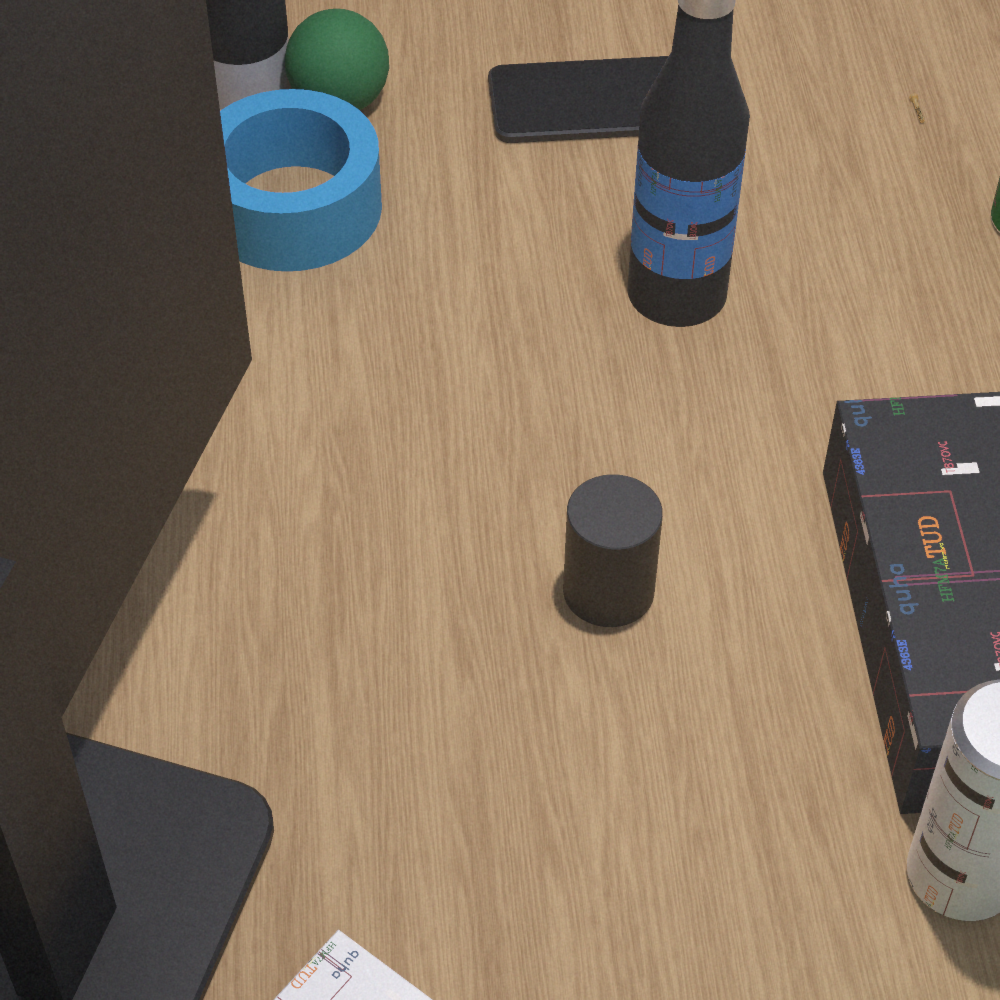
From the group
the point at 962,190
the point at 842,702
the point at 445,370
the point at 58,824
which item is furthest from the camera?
the point at 962,190

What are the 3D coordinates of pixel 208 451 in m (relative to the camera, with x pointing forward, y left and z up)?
(1.173, 0.164, 0.027)

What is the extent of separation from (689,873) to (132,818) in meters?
0.271

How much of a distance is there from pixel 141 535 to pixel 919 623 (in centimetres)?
37.9

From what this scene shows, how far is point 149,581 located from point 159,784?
133 millimetres

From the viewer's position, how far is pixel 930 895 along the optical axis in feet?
3.232

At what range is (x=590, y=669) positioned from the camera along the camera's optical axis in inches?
42.60

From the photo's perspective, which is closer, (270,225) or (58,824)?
(58,824)

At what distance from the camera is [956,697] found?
3.275ft

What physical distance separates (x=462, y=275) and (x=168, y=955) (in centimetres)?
47.2

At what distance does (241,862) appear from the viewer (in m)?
0.999

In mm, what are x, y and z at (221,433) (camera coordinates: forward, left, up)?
(1182, 157, 38)

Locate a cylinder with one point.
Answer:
(611, 550)

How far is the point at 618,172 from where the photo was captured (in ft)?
4.328

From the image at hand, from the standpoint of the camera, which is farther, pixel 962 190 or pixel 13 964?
pixel 962 190

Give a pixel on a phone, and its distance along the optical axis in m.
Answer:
[570, 98], 1.351 m

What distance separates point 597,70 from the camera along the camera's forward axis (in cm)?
136.8

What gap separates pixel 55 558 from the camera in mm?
879

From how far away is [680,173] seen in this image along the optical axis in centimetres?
114.2
